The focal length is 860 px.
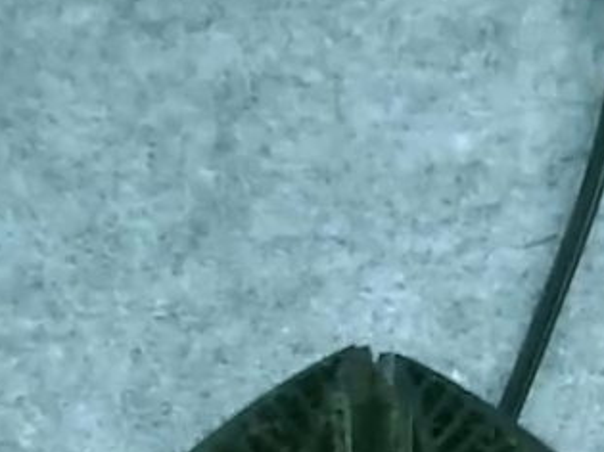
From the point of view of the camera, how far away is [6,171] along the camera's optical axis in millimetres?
152

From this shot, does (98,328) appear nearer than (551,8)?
No

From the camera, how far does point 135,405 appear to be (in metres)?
0.156

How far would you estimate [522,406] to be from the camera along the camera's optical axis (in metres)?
0.139

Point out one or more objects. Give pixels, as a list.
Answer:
- thin black cable (591, 177)

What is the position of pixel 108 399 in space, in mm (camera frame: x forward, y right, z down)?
(156, -33, 30)

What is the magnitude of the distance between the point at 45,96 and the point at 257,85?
3.5cm

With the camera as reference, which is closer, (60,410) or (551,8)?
(551,8)

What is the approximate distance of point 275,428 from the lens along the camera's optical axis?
108 mm

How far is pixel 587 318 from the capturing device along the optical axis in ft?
0.449

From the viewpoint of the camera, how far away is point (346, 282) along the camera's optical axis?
0.473 feet

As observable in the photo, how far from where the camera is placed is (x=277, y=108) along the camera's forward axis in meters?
0.141

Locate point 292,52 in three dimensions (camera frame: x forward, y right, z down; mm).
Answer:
(139, -1, -28)

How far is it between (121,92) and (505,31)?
0.062 m

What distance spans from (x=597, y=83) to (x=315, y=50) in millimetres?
45

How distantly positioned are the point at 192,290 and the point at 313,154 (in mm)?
31

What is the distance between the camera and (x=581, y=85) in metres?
0.130
